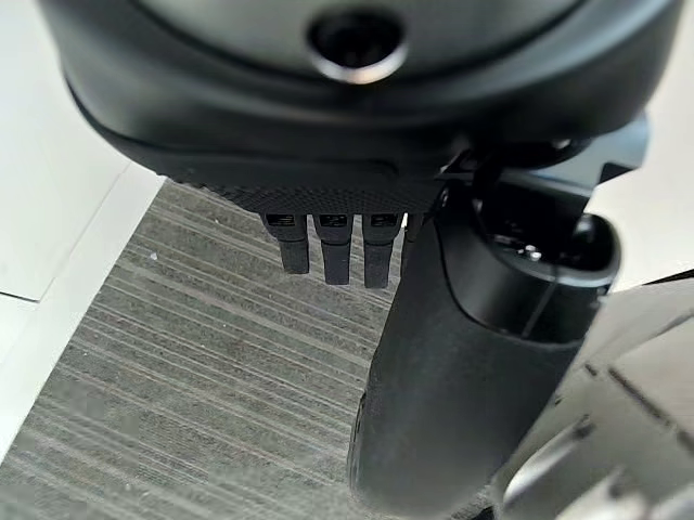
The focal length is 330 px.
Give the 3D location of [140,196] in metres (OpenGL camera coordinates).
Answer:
(-0.378, 0.130, -0.559)

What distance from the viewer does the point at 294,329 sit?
0.56 meters

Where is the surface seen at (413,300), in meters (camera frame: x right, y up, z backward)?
(0.010, -0.006, -0.066)

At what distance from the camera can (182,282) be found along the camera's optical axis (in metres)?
0.56

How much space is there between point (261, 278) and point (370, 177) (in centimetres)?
53.7

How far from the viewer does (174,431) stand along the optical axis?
0.51 m

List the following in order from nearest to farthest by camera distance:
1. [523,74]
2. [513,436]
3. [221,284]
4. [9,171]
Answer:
[523,74] < [513,436] < [9,171] < [221,284]

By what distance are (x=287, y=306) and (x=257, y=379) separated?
128mm

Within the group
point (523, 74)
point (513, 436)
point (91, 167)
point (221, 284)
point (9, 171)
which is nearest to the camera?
point (523, 74)

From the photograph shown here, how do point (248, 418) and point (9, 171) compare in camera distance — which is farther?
point (248, 418)

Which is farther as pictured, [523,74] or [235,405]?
[235,405]

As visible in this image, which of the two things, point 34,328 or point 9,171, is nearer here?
point 9,171

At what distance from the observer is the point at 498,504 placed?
0.10 m

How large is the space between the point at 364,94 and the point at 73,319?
2.220 ft

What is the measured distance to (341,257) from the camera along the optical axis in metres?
0.16

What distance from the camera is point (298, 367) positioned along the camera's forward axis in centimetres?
54.4

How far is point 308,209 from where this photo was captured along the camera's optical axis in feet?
0.29

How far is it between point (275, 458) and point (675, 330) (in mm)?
551

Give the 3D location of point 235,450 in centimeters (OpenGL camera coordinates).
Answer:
(-19.7, -27.6, -51.1)

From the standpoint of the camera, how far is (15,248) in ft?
1.32

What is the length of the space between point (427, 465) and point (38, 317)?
62.0 centimetres

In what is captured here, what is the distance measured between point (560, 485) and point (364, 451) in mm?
55

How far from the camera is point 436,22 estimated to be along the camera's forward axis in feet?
0.14
